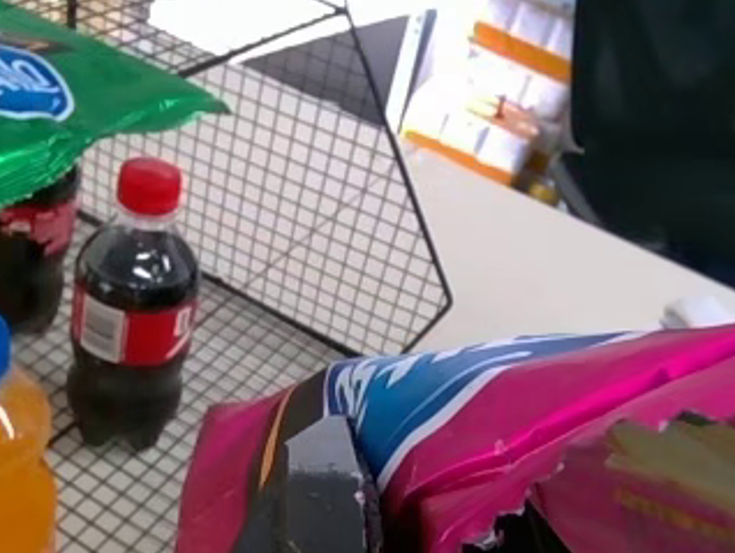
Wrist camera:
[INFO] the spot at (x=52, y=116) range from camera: 10.7 inches
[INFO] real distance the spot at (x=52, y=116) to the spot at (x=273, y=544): 9.2 inches
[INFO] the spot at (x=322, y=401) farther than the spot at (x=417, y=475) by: 1.1 inches
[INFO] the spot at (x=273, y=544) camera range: 2.5 inches
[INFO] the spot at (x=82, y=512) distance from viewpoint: 16.5 inches
